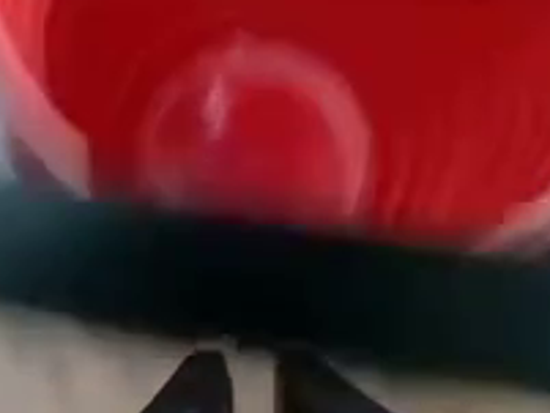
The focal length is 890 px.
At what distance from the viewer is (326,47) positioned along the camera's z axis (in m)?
0.145

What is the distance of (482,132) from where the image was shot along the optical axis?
5.10 inches

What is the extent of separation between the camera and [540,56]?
0.409 feet

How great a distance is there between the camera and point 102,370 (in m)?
0.232

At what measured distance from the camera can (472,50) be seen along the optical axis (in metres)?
0.132

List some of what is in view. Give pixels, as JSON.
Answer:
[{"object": "thin black bar", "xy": [428, 302]}]

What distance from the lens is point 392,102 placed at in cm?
14.3

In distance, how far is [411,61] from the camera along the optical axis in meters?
0.139
